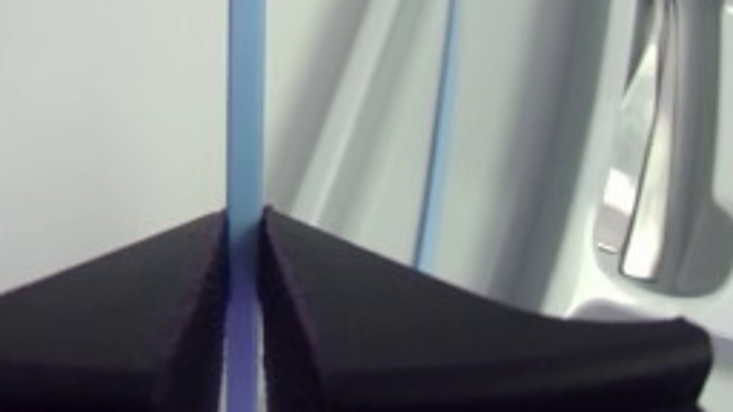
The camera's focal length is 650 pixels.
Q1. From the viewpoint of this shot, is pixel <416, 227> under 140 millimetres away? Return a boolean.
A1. false

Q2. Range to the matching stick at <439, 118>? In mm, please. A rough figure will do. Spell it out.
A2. two hundred fifty-four millimetres

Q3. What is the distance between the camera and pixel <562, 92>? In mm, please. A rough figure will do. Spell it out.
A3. two hundred fifty-four millimetres

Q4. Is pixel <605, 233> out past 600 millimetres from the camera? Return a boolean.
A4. false

